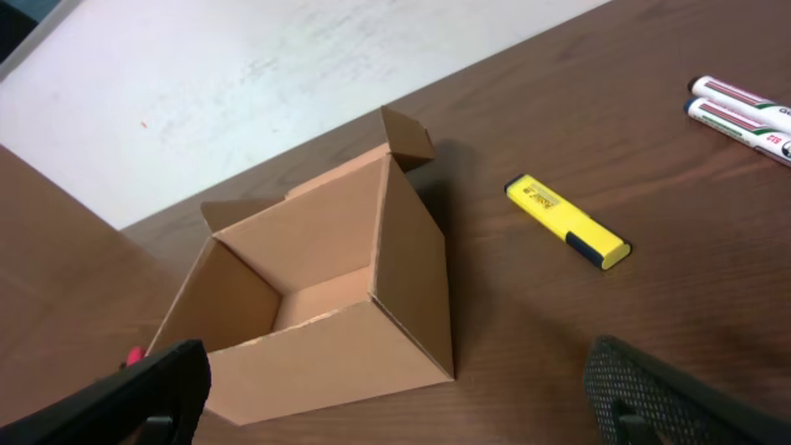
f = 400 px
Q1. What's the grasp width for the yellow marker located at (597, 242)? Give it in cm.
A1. 2.4 cm

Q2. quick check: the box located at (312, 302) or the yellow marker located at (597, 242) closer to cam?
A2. the yellow marker

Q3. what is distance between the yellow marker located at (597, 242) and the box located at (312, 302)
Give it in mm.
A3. 258 mm

